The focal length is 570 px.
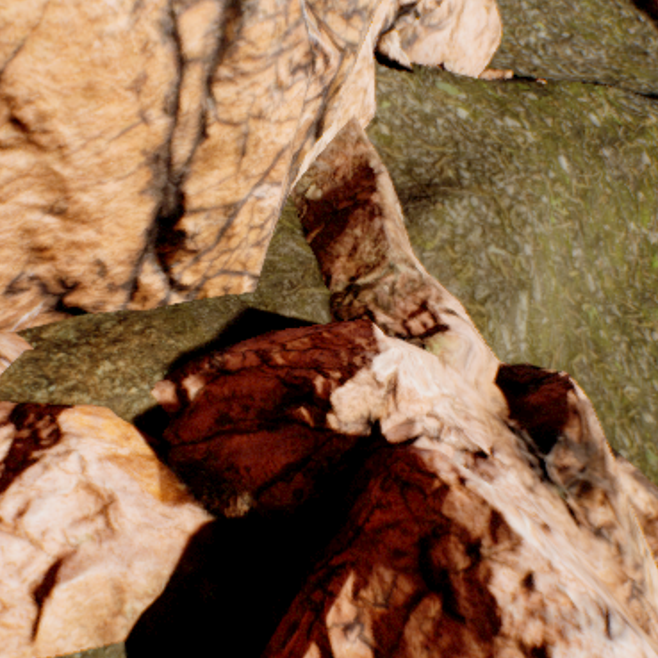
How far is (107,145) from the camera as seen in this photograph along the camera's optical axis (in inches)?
485

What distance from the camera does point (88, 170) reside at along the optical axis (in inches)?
494

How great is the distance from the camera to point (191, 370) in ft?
54.9

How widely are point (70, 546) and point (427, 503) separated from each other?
25.2 ft

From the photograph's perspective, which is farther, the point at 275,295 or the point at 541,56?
the point at 541,56

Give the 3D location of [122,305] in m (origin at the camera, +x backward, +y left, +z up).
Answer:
(-17.52, 6.48, 0.71)

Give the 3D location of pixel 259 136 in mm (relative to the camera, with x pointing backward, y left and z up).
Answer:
(-15074, 1876, 5072)

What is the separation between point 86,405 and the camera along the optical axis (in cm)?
1488

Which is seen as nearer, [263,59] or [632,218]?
[263,59]

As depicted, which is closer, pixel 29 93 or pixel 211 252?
pixel 29 93

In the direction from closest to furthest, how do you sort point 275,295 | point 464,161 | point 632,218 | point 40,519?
point 40,519, point 275,295, point 464,161, point 632,218

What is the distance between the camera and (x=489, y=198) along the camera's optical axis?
1129 inches

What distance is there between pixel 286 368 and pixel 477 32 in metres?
31.3

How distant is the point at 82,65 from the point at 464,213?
20003 mm

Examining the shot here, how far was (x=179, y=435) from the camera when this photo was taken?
610 inches

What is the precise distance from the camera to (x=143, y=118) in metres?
12.3

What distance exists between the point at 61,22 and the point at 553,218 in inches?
1077

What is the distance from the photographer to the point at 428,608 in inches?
461

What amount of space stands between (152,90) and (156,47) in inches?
33.8

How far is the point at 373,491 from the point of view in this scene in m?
13.0

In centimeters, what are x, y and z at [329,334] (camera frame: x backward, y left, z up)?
(-1781, 5, -18)

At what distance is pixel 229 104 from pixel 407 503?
33.1 ft

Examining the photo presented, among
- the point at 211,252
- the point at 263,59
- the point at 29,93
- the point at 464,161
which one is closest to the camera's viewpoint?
the point at 29,93
